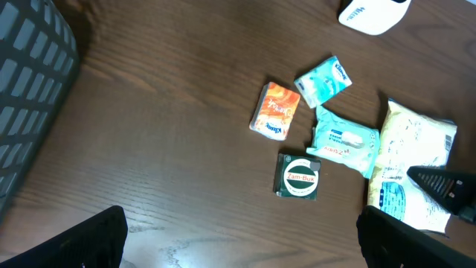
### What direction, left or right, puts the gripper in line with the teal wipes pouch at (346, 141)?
Right!

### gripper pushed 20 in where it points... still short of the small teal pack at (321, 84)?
Nope.

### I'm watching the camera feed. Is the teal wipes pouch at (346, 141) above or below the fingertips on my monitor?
The teal wipes pouch at (346, 141) appears above the fingertips in the frame.

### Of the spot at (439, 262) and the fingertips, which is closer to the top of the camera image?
The fingertips are closer to the top edge than the spot at (439, 262).

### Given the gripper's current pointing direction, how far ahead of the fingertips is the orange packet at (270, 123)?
Approximately 25.0 cm.

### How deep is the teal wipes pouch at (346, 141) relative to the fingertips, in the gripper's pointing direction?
About 25.7 cm, forward only.

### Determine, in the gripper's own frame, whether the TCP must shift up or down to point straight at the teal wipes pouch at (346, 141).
Shift down.

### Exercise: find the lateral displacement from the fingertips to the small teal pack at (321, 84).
It comes to 12.4 cm right.

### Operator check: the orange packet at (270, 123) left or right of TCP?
Right.

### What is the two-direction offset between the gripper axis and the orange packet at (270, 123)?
It's 4.4 cm right and 6.8 cm down in the gripper's frame.

